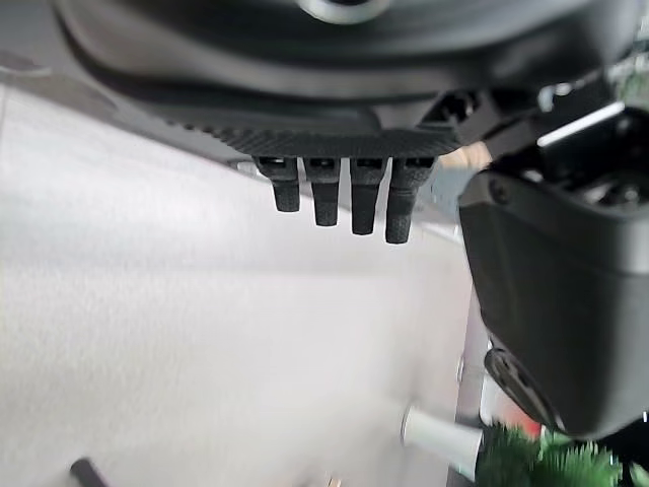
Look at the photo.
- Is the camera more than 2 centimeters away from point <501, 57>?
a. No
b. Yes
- b. Yes
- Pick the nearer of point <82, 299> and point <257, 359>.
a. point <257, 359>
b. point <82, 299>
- b. point <82, 299>
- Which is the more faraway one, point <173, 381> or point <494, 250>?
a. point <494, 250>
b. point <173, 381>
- b. point <173, 381>
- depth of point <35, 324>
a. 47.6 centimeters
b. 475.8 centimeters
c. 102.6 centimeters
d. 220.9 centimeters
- a. 47.6 centimeters
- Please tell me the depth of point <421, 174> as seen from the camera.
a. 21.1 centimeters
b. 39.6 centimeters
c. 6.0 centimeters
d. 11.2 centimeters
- d. 11.2 centimeters
